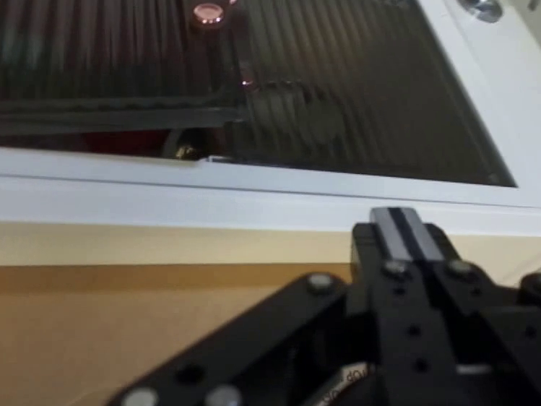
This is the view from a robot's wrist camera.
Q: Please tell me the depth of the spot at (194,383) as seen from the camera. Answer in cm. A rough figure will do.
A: 9
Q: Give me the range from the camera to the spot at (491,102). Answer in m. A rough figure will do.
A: 0.42
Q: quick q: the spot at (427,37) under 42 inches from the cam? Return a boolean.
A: true
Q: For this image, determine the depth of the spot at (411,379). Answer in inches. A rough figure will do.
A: 3
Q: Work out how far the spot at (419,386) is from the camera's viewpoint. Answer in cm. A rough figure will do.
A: 8
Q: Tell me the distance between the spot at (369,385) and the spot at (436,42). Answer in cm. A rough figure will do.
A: 41
